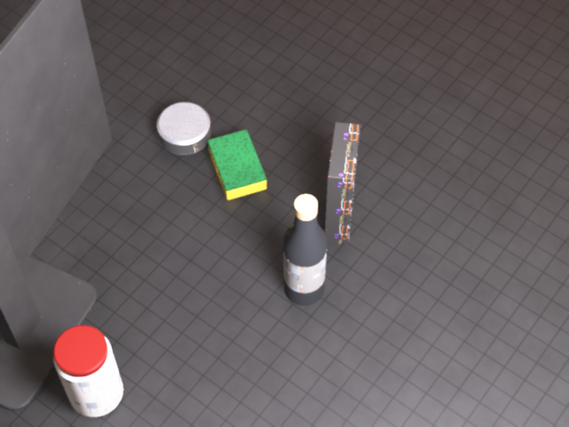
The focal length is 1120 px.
Q: Which one is more distant from the lens: the jar located at (88, 370) or the can located at (184, 128)?
A: can
Q: What's the range from the camera to the box located at (341, 182)? Measure in m. Number only.
A: 1.56
Q: Is the sponge located at (236, 165) more than 4 m from where the picture was taken? (yes/no)
A: no
Q: What's the distance from my viewpoint to the spot at (43, 280)? Measure in m. Number only.
A: 1.66
